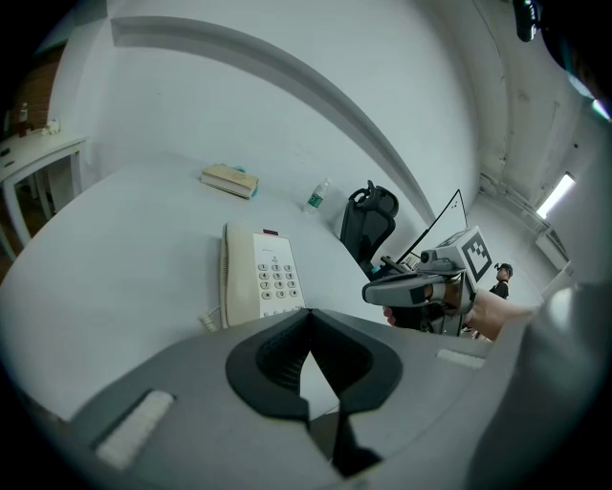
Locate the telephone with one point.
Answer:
[257, 272]

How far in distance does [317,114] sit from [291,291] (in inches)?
36.70

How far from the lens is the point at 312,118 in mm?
673

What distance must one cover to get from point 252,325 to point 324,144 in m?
0.98

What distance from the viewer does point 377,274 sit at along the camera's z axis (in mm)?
1025

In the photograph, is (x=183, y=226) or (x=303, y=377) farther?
(x=183, y=226)

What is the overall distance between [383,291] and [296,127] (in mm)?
896

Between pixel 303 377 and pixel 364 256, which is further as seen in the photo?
pixel 364 256

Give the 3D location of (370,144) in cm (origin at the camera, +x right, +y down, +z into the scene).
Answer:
(44.9, -70.5, 87.0)

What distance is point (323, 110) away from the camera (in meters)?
0.66

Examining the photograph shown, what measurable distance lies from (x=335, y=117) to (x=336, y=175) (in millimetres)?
379

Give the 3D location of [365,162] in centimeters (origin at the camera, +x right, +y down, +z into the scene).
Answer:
(42.7, -59.8, 94.0)

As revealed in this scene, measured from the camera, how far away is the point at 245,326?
7.5cm

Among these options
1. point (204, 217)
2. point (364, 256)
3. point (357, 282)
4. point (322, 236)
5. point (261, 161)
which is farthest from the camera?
point (364, 256)

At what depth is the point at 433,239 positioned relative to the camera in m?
1.27

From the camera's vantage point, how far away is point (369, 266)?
3.587 feet

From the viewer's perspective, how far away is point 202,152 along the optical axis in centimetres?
58.1

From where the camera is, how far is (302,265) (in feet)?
1.28
